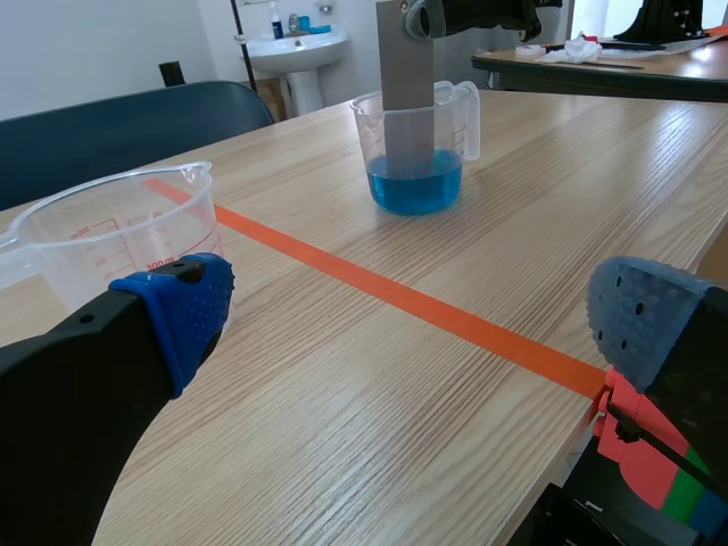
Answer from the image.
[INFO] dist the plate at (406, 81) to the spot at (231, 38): 2239 millimetres
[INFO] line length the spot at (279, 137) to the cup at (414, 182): 362 millimetres
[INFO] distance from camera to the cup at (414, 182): 347 millimetres
